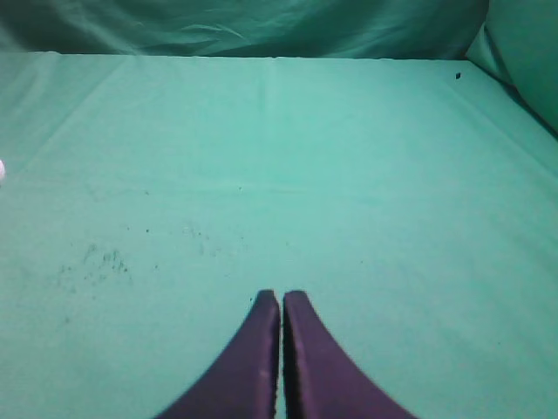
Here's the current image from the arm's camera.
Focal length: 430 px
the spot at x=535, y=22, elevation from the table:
86 millimeters
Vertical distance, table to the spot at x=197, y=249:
0 millimeters
